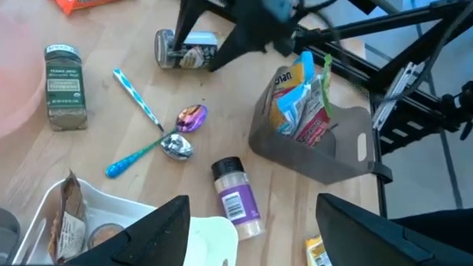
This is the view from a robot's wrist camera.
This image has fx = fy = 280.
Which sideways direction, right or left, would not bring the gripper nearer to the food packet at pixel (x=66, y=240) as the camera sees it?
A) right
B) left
A
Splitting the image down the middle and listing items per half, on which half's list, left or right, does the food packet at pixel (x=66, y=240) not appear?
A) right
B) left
A
